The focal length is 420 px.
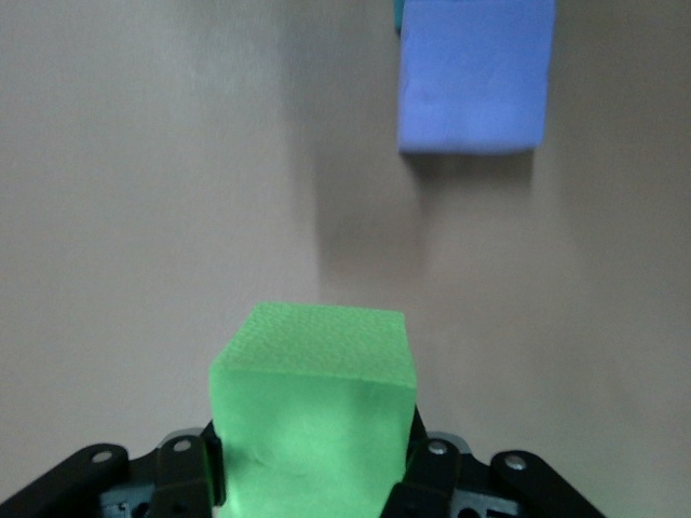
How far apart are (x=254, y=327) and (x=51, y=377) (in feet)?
0.676

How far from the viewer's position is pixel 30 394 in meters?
0.269

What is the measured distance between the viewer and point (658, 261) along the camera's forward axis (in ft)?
0.805

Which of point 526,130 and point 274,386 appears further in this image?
point 526,130

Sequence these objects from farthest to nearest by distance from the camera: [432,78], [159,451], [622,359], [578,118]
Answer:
[622,359] → [578,118] → [432,78] → [159,451]

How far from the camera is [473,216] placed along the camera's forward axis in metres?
0.243

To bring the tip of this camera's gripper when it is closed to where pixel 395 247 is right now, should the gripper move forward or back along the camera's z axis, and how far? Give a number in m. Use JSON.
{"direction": "forward", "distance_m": 0.083}

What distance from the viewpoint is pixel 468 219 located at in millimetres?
243

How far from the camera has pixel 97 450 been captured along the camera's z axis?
10.7cm

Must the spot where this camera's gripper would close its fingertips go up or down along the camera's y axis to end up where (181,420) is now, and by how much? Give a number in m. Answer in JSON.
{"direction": "down", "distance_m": 0.040}

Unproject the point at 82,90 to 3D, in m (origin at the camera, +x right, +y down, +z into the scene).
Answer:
(-0.149, -0.097, 0.232)

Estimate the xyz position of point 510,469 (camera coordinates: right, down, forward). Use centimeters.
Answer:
(4.1, 5.2, 10.5)

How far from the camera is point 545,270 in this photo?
0.814 ft

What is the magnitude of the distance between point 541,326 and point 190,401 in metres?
0.227

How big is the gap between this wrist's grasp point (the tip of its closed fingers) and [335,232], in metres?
0.115

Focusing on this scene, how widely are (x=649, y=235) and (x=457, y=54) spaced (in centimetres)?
16.4

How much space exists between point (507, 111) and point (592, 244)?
0.116m

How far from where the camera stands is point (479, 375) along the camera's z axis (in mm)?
263

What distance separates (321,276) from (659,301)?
20.5 centimetres

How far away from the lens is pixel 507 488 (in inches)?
4.00

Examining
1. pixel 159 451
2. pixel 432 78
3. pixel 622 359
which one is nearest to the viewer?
pixel 159 451

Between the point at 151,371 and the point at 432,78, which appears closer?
the point at 432,78

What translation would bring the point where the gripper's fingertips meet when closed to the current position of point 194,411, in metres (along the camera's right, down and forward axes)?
(-0.090, 0.034, 0.106)

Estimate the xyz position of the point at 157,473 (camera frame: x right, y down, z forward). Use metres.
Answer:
(-0.048, 0.052, 0.103)

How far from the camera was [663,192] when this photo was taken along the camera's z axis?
9.34 inches

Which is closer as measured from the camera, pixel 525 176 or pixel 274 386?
pixel 274 386

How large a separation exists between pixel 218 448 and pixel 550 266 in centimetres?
20.8
